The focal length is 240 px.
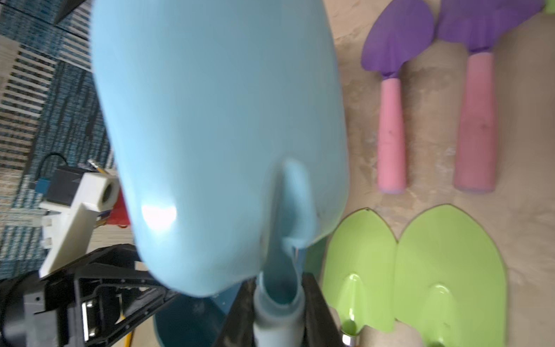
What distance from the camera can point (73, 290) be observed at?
0.664ft

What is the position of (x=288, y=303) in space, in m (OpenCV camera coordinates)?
(0.004, 0.040, 0.081)

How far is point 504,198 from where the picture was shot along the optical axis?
0.600ft

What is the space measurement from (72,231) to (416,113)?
0.343 m

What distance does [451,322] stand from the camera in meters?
0.184

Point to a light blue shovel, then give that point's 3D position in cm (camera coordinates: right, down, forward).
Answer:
(215, 113), at (-1.4, -1.2, 5.1)

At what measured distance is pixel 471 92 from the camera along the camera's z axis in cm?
18.1

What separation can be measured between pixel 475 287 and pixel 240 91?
0.229 m

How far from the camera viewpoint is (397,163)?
0.217 metres

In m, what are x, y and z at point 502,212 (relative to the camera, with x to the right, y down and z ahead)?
(0.172, 0.028, 0.183)

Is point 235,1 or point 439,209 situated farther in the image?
point 439,209

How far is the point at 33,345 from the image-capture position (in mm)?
184

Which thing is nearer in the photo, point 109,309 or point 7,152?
point 109,309

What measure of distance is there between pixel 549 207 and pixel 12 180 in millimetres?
830

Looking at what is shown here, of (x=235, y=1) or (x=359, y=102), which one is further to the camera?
(x=359, y=102)

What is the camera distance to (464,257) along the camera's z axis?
0.193m

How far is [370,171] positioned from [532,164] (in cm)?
12.0

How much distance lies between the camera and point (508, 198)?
0.181m
